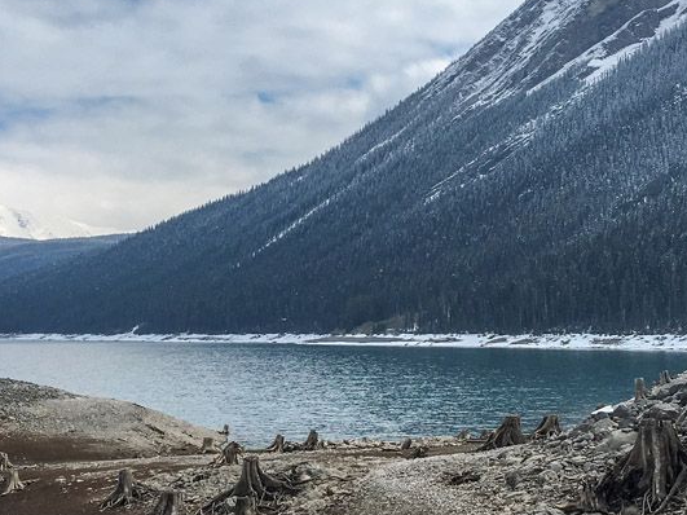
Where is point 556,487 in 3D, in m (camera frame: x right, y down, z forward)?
(4.39, 4.71, 19.84)

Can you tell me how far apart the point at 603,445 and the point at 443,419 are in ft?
122

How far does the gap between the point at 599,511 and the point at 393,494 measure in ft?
19.5

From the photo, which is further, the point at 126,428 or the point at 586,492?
the point at 126,428

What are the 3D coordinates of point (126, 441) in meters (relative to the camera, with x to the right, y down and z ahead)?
(-9.79, 8.34, 44.53)

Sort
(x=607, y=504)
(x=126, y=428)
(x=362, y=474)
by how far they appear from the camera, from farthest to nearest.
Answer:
(x=126, y=428) > (x=362, y=474) > (x=607, y=504)

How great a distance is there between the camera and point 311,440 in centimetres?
3707

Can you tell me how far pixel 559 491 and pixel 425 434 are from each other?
31315 mm

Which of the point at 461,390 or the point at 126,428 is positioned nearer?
the point at 126,428

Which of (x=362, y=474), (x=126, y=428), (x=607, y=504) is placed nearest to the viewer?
(x=607, y=504)

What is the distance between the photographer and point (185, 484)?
85.8ft

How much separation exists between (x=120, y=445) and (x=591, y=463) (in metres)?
27.8

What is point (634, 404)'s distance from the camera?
25.4 metres

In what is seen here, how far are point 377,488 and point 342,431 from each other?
98.4 ft

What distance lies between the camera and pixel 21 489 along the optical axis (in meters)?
30.2

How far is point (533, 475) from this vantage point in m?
20.9

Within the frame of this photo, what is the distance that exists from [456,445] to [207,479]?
11.8 metres

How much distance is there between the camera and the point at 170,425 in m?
49.7

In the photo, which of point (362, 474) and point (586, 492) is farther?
point (362, 474)

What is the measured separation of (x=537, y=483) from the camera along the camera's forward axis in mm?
20388

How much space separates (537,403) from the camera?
66657 mm

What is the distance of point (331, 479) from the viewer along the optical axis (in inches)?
997

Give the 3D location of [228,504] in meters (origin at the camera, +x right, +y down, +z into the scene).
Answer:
(-2.76, 5.95, 23.69)
